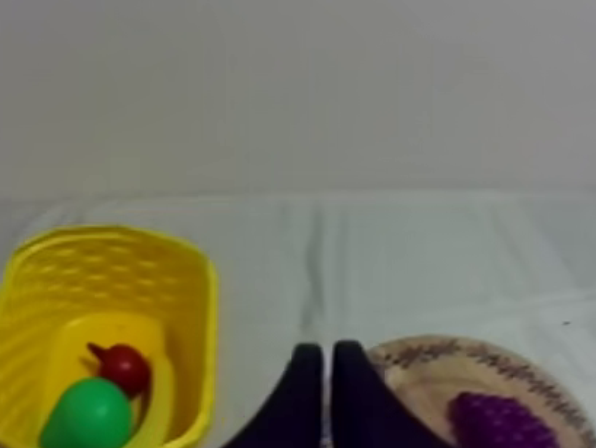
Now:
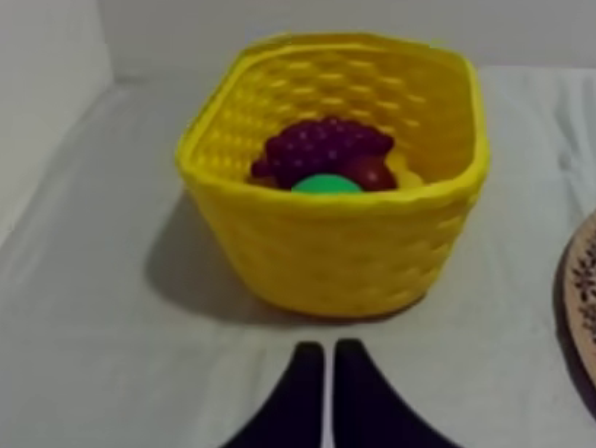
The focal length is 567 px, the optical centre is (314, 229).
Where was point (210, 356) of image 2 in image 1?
out of view
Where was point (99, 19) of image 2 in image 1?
out of view
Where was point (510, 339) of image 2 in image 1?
out of view
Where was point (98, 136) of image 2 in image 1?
out of view
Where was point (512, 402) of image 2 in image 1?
out of view
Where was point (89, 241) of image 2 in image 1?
out of view
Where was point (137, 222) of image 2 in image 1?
out of view
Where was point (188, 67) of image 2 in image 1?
out of view
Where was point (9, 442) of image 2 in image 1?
out of view
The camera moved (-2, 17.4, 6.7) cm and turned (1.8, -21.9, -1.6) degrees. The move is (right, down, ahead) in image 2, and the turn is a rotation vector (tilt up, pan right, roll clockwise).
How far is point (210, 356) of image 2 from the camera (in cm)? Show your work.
In image 1: out of view, so can't triangulate
Estimated depth ≈ 35.2 cm
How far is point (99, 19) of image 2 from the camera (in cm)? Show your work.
In image 1: out of view, so can't triangulate
Estimated depth ≈ 67.3 cm
